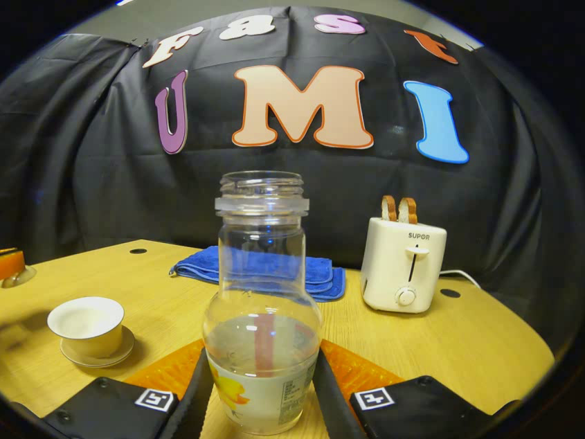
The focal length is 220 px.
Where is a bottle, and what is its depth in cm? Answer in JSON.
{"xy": [263, 322], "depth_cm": 9.0}
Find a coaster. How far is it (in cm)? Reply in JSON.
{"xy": [109, 358], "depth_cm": 15.8}
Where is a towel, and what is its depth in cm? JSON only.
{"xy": [260, 264], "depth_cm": 9.1}
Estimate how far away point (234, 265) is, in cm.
9.4
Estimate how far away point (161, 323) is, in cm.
27.5
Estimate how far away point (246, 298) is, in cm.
9.4
